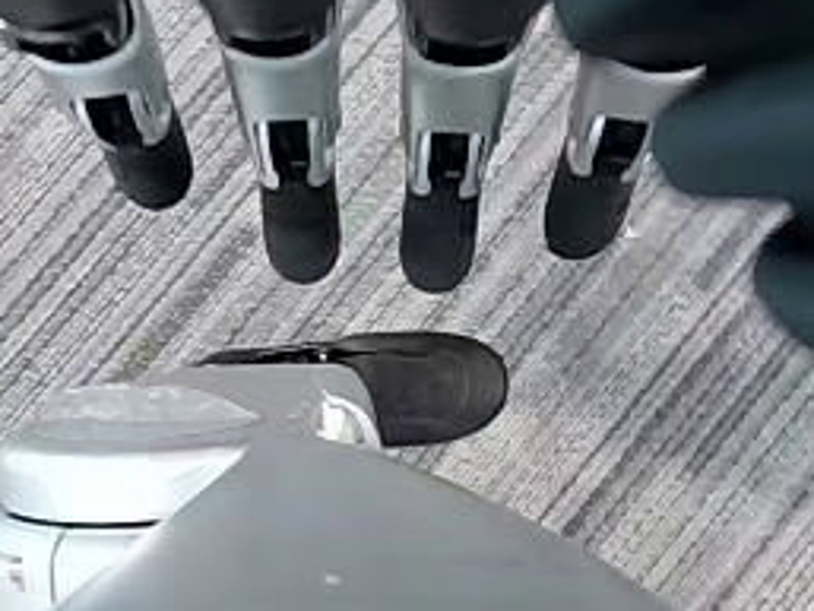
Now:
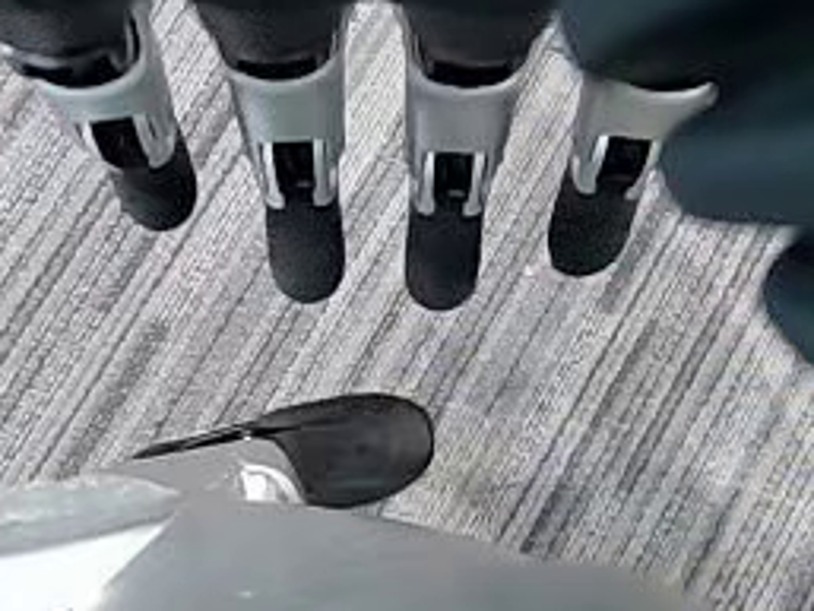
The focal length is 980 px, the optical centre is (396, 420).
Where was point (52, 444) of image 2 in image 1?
[126, 333]
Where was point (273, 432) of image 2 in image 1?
[350, 355]
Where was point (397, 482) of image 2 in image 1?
[464, 427]
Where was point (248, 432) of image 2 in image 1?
[324, 351]
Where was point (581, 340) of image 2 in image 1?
[672, 314]
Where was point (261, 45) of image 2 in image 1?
on the gripper
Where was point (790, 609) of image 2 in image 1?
out of view
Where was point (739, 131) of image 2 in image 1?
on the gripper
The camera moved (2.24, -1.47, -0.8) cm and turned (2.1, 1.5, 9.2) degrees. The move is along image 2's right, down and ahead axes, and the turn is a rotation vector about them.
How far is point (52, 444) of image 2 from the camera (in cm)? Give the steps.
Match in image 1: (126, 333)
Lens distortion: small
Corrected for the turn = (126, 333) rotated by (-2.1, -1.5, -9.2) degrees = (91, 415)
Parallax in x = 91 − 52 = 39 px
Pixels from centre = 91 − 396 = -305 px
Depth = (focal length × move right − pixels from centre × move ahead) ÷ parallax = (980 × 2.24 − (-305) × (-0.8)) ÷ 39 = (2195.2 − 244) ÷ 39 = 1951.2 ÷ 39 = 50.0 cm
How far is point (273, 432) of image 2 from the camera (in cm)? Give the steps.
Match in image 1: (350, 355)
Lens distortion: small
Corrected for the turn = (350, 355) rotated by (-2.1, -1.5, -9.2) degrees = (318, 401)
Parallax in x = 318 − 273 = 45 px
Pixels from centre = 318 − 396 = -78 px
Depth = (focal length × move right − pixels from centre × move ahead) ÷ parallax = (980 × 2.24 − (-78) × (-0.8)) ÷ 45 = (2195.2 − 62.4) ÷ 45 = 2132.8 ÷ 45 = 47.4 cm
